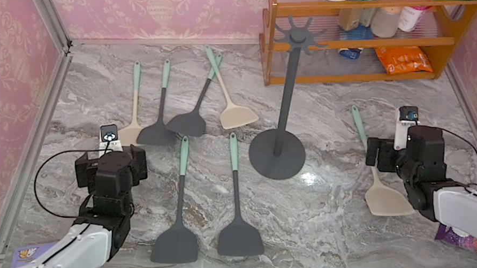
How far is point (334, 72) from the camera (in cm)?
114.9
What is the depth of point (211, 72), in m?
1.14
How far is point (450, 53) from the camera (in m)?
1.03
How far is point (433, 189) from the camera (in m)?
0.66
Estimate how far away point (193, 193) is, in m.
0.92
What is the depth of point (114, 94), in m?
1.10
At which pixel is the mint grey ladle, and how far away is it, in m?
(178, 243), 0.855 m
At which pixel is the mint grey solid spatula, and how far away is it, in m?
(242, 237), 0.835 m
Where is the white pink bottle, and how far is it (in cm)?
(410, 14), 98.5 cm
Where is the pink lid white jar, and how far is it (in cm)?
(385, 21), 100.7 cm
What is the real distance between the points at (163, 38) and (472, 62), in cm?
91.8
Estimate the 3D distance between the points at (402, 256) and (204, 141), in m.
0.51
